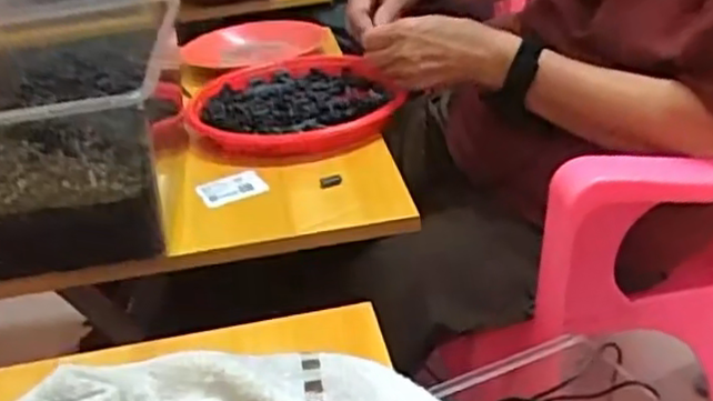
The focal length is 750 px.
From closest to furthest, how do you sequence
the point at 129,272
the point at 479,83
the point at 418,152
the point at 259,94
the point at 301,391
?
the point at 301,391 < the point at 129,272 < the point at 479,83 < the point at 259,94 < the point at 418,152

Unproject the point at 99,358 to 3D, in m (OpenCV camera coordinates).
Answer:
(-0.170, 0.104, 0.493)

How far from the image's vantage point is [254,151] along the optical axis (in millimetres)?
738

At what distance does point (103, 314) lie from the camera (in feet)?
2.629

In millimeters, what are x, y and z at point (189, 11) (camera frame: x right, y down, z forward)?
(-284, -320, 1272)

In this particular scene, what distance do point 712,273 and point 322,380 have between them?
1.786ft

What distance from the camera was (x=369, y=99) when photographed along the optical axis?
2.771ft

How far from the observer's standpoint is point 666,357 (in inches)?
43.27

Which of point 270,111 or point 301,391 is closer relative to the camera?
point 301,391

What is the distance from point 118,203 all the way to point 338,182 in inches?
7.98

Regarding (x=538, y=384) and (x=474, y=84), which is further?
(x=474, y=84)

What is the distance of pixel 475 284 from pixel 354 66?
292mm

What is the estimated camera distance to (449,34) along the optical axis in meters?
0.732

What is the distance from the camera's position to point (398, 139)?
3.046 feet

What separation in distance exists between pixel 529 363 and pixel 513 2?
55.6 cm

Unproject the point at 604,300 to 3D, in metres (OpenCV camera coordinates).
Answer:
(0.252, 0.101, 0.767)

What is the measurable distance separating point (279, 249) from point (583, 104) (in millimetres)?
332

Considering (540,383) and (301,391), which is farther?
(540,383)

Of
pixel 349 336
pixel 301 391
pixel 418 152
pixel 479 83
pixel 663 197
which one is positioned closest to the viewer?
pixel 301 391

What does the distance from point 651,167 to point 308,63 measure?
42.8 cm

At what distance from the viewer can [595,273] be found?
737mm

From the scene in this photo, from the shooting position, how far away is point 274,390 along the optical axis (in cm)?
41.9

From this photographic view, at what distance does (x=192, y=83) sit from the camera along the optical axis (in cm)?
91.5
